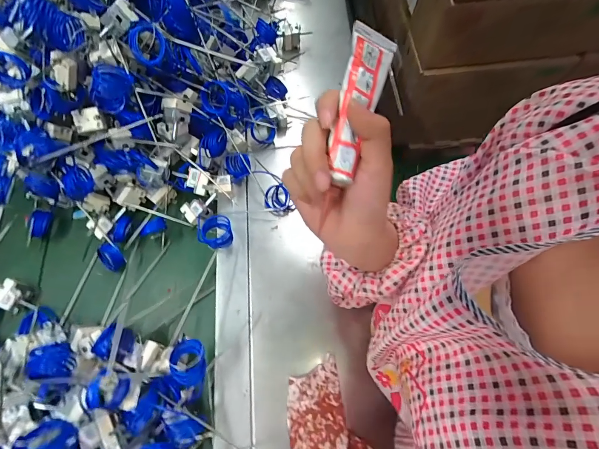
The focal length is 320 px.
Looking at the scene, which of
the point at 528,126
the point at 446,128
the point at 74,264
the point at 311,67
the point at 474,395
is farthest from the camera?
the point at 446,128

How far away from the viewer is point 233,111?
0.496m

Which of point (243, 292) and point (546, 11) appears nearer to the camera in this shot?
point (243, 292)

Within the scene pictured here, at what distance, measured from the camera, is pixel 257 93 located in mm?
545

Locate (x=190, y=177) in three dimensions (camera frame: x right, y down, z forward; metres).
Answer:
(-0.165, -0.070, 0.484)

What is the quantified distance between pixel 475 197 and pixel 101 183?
1.608 ft

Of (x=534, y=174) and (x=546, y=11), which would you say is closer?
(x=534, y=174)

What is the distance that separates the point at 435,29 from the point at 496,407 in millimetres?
934

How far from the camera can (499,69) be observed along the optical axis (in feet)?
3.074

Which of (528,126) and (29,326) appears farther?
(29,326)

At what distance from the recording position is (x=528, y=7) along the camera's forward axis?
0.821 metres

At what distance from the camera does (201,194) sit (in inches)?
19.12

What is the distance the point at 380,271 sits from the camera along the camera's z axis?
31.0 cm

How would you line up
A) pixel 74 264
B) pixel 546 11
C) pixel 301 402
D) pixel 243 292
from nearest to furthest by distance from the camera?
pixel 301 402, pixel 243 292, pixel 74 264, pixel 546 11

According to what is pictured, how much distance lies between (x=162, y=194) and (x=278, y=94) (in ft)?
0.850

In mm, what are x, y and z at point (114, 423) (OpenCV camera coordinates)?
(-206, 222, 357)

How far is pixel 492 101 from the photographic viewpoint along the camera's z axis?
1061mm

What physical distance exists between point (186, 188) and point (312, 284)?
243 millimetres

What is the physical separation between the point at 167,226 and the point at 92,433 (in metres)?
0.265

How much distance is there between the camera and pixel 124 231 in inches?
18.75

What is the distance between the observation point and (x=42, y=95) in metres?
0.409

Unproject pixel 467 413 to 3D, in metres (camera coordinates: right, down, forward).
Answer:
(0.105, 0.119, 0.201)
